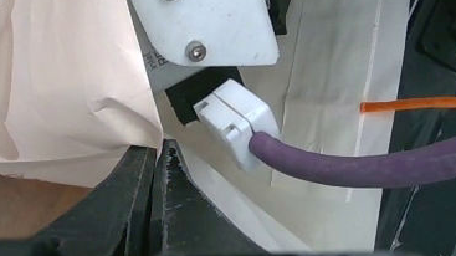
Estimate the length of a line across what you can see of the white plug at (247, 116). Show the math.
True size: about 1.7 cm
Endpoints: (219, 142), (263, 102)
Size in pixels = sqrt((263 - 219)^2 + (142 - 102)^2) = 59 px
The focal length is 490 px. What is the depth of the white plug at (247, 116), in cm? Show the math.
Depth = focal length * true size / size in pixels = 490 * 1.7 / 59 = 14.1 cm
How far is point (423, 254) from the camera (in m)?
0.402
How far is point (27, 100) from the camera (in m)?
0.154
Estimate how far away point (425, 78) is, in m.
0.446
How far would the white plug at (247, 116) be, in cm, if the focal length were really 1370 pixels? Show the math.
Depth = focal length * true size / size in pixels = 1370 * 1.7 / 59 = 39.5 cm
